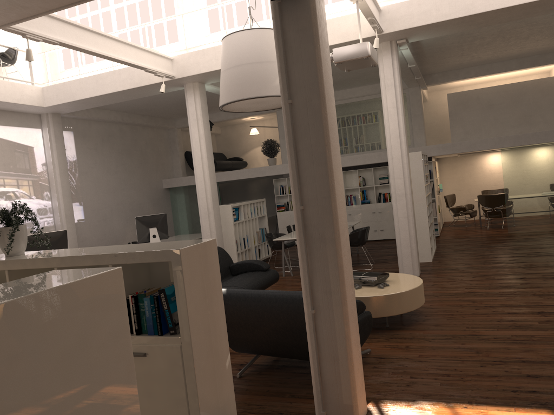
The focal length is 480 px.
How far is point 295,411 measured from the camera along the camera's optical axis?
15.9 feet

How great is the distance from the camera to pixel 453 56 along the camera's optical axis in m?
13.5

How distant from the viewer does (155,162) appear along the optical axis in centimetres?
1846

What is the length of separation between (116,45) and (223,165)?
11.0 metres

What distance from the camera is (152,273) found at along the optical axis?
4078mm

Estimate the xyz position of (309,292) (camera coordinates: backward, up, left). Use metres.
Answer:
(-4.36, -0.77, -0.29)

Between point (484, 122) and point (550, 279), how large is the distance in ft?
27.1

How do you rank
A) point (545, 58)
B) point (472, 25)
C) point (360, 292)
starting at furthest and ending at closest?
point (545, 58) → point (472, 25) → point (360, 292)

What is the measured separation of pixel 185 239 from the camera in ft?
47.5

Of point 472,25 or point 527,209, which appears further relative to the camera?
point 527,209

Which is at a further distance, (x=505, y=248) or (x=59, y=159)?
(x=59, y=159)

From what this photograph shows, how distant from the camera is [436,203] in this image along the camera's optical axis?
51.8 ft

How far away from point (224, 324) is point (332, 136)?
189 cm

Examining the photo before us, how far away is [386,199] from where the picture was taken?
1613 cm

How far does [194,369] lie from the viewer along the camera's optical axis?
3.46 m

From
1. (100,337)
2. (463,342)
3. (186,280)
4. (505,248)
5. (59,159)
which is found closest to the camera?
(100,337)

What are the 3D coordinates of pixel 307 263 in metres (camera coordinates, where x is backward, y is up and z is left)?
(-4.32, -0.50, -0.27)

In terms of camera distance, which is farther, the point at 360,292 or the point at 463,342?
the point at 360,292

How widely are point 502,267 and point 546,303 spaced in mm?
2886

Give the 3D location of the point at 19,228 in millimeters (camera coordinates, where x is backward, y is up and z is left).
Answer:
(-4347, -189, 2336)

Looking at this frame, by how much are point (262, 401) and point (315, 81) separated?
3357 millimetres

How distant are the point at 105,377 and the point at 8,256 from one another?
232 cm

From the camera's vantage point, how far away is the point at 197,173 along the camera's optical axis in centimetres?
1186
